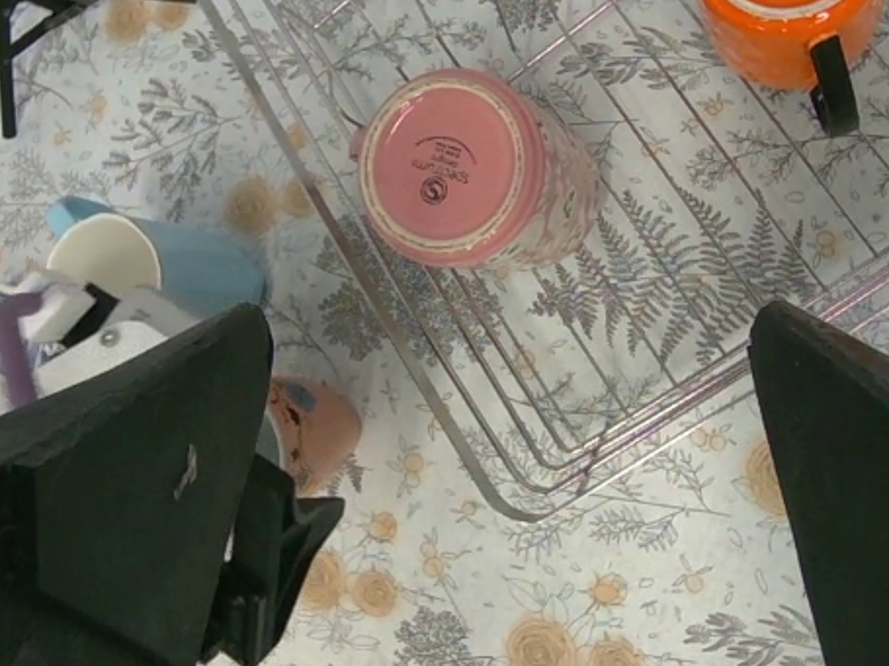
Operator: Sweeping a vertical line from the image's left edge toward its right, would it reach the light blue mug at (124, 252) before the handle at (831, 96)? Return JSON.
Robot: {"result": "yes"}
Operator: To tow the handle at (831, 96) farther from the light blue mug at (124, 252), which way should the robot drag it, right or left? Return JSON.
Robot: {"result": "right"}
